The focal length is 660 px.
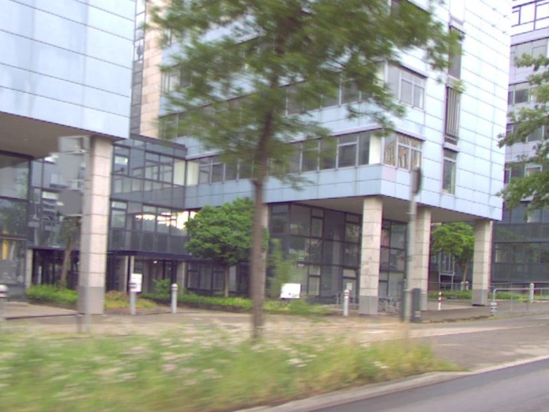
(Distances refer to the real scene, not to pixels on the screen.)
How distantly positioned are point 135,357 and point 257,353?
2163 mm

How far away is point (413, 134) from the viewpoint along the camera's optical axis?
3759cm

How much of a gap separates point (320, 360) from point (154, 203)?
36009mm

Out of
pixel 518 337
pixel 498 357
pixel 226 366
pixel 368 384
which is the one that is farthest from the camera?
pixel 518 337

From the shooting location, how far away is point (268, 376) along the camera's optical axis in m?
7.33

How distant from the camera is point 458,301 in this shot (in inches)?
1856

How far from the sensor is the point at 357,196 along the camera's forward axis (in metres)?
37.8

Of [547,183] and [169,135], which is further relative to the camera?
[547,183]

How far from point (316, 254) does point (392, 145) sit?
7502 millimetres

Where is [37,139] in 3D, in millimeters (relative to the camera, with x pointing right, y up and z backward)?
(-8900, 2496, -24080)

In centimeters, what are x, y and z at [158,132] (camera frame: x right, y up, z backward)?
(-161, 98, -909)

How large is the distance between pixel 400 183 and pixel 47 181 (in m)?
19.7

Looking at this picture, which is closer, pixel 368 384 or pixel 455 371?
pixel 368 384

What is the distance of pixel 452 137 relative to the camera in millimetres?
40949

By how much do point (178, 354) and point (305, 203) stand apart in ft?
111

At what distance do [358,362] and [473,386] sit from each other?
1.61m

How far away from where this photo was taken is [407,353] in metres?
9.30

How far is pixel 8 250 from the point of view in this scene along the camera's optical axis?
26319 millimetres

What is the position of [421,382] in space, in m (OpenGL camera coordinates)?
(1.89, -2.24, -8.99)

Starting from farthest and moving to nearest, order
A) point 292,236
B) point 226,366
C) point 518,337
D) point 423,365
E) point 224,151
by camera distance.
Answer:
point 292,236
point 518,337
point 224,151
point 423,365
point 226,366

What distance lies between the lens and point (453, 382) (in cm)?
933

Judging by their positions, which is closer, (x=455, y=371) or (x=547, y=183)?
(x=455, y=371)

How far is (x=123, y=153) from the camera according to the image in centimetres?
4163
